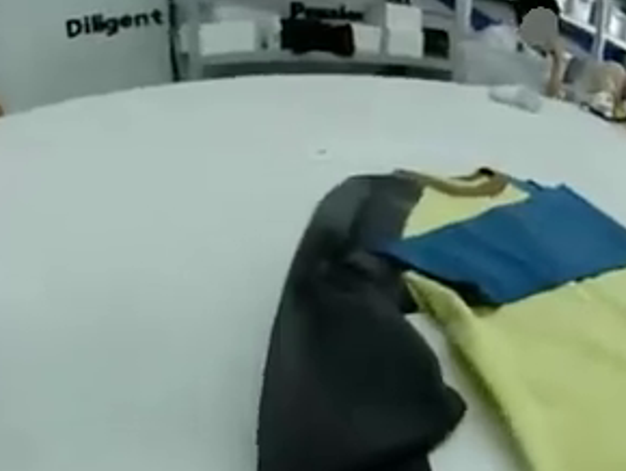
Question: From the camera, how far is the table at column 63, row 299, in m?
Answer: 0.254

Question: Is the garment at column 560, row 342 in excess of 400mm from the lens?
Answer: no

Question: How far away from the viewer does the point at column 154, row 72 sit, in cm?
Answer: 238.1

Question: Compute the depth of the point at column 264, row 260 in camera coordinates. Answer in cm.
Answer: 30.3

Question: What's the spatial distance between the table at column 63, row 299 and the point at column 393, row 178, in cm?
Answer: 30.5

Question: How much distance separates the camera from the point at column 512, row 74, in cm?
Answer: 140.9

